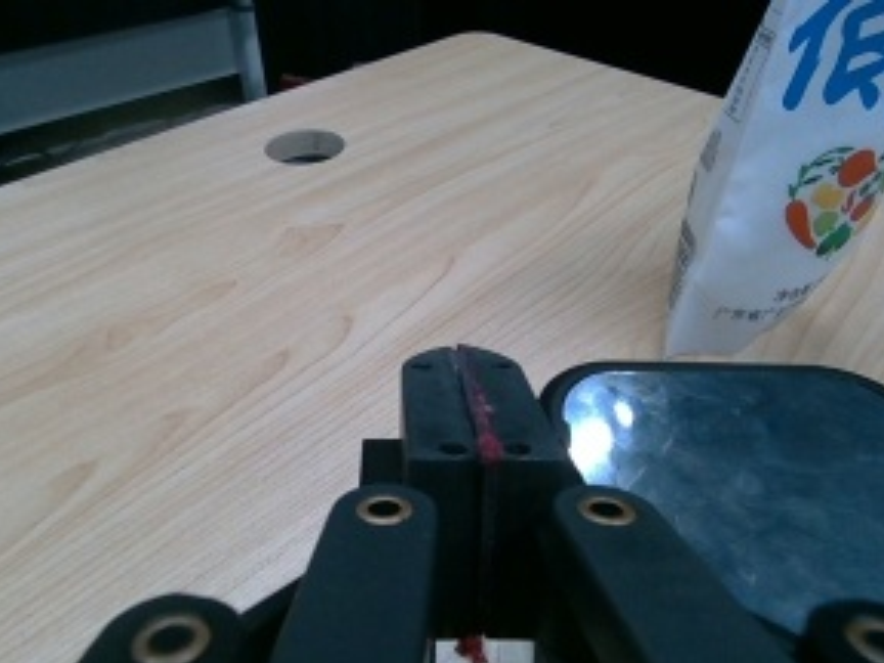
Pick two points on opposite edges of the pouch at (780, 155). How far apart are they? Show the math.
Physical size ≈ 6.3 cm
Opposite edges: (717, 124), (876, 204)
Apparent size = √((876 − 717)² + (204 − 124)²) = 178 px
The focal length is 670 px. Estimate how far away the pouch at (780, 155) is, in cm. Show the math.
Depth = focal length × physical size ÷ apparent size = 670 × 6.3 ÷ 178 = 23.7 cm
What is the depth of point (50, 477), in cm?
22.8
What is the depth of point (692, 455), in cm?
12.4
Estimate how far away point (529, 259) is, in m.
0.32
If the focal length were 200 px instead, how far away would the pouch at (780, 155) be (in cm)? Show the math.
Depth = focal length × physical size ÷ apparent size = 200 × 6.3 ÷ 178 = 7.1 cm
